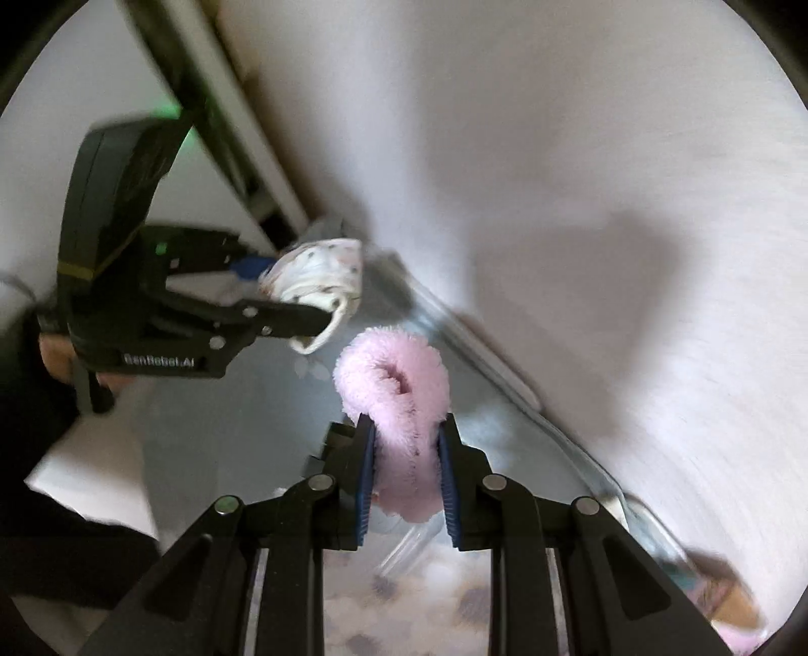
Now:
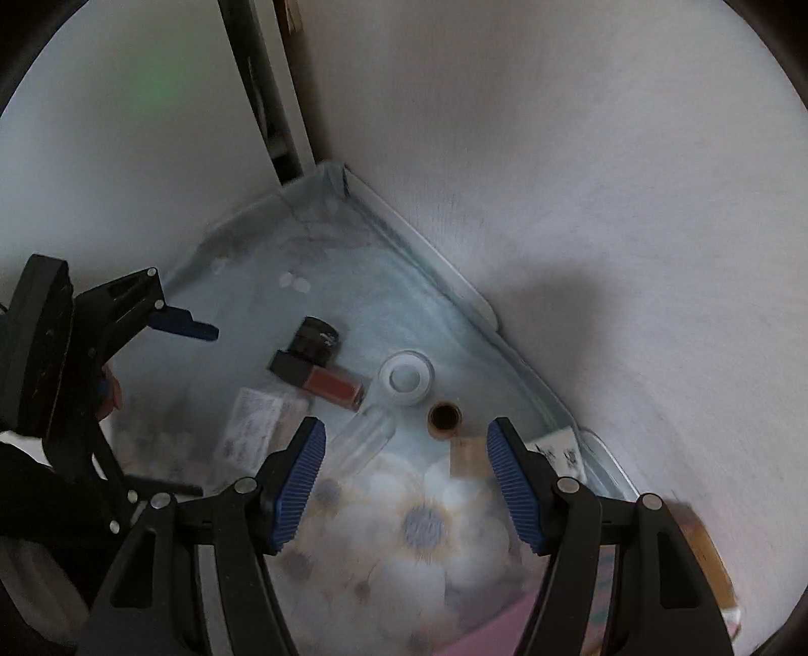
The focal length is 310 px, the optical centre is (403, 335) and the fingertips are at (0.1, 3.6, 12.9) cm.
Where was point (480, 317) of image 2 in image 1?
[520, 398]
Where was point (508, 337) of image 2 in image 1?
[552, 418]
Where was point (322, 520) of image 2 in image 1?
[383, 609]
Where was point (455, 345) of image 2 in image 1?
[500, 430]
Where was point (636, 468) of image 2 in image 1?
[679, 530]
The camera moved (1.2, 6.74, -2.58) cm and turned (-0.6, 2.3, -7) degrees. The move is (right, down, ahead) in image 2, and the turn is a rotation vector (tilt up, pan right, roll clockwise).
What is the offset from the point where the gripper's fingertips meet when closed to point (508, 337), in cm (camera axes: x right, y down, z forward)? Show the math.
Same point in image 1: (552, 418)
Lens distortion: too large to triangulate
Estimated depth ≈ 21.4 cm
Right of the camera ≈ 7.6 cm
Down from the camera ≈ 0.2 cm
Offset = (right, down, depth) - fingertips = (7.6, 0.2, 21.4) - (0.1, 3.6, 12.9) = (7.5, -3.4, 8.5) cm
Is that point where the fingertips would close? no
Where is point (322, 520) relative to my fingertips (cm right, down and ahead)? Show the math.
Same point in image 1: (383, 609)
Lens distortion: too large to triangulate
Estimated depth ≈ 19.4 cm
Right of the camera ≈ -6.0 cm
Down from the camera ≈ 13.7 cm
Offset = (right, down, depth) - fingertips = (-6.0, 13.7, 19.4) - (0.1, 3.6, 12.9) = (-6.1, 10.1, 6.5) cm
Is that point where the fingertips would close? no
